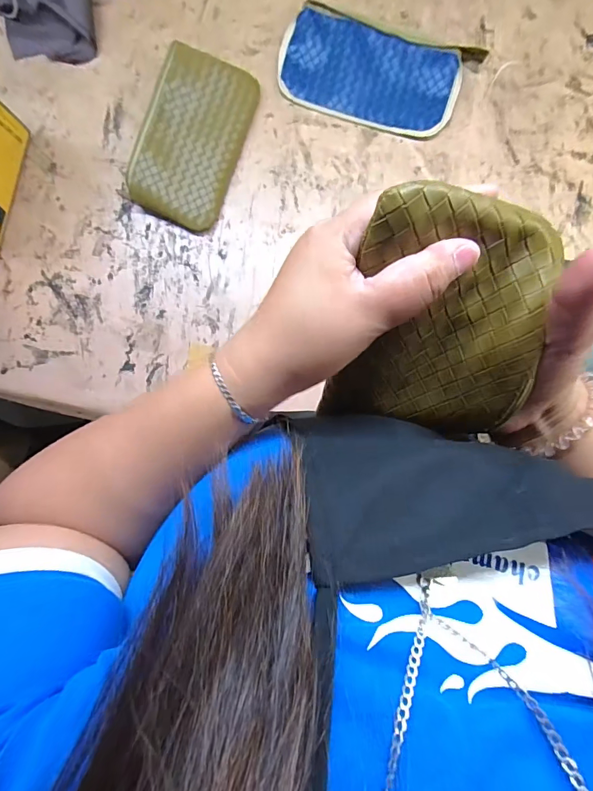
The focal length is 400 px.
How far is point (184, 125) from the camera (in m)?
0.481
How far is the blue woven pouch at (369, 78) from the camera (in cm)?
50.8
